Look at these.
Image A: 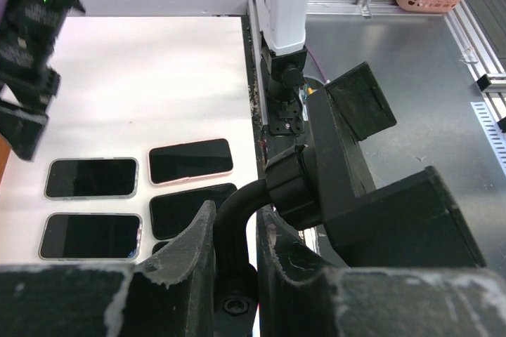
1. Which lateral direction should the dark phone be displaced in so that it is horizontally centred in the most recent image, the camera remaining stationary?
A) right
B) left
A)
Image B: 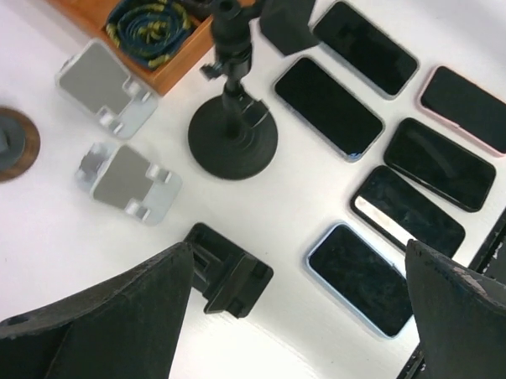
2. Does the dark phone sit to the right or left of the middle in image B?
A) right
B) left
A)
